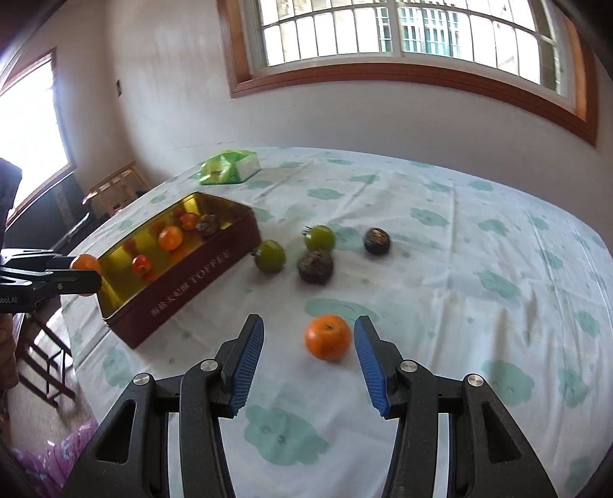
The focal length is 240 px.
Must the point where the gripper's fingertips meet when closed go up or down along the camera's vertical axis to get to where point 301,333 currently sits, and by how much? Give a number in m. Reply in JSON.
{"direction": "down", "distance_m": 0.032}

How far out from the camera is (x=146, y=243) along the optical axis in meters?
0.337

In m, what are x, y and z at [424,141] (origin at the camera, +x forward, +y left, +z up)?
(0.646, -0.392, 0.394)

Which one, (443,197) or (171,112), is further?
(171,112)

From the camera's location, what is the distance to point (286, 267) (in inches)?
10.97

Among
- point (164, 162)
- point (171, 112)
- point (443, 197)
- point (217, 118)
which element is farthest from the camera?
point (164, 162)

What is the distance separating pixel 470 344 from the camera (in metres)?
0.170

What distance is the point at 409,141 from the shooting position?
677 millimetres

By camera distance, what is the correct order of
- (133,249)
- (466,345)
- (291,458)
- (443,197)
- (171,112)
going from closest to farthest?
(291,458)
(466,345)
(133,249)
(443,197)
(171,112)

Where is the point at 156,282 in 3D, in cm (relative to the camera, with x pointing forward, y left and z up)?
(21.0, 15.8, -2.5)

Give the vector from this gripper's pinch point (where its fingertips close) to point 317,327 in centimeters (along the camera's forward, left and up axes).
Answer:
(5.2, -0.7, -1.8)

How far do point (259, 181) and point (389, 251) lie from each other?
1.129 feet

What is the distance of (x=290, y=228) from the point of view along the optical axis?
0.340 meters

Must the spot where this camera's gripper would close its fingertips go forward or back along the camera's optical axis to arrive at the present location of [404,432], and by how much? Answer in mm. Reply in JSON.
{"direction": "back", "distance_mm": 82}

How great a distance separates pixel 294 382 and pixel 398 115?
0.812m

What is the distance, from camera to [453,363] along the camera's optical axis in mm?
161

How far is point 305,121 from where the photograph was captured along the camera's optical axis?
0.842 meters

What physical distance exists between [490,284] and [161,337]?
38.2 cm

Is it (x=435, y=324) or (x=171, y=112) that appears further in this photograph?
(x=171, y=112)

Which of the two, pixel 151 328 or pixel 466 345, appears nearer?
pixel 466 345

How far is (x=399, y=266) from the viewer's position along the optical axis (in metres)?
0.259

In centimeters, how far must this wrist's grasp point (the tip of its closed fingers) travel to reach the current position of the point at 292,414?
8.7

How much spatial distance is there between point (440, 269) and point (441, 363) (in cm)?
12.0

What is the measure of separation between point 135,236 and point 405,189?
490 millimetres

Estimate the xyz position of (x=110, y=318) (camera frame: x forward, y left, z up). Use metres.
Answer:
(0.173, 0.202, -0.060)

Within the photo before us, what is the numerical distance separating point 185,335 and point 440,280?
284 mm

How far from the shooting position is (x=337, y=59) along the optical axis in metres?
0.680
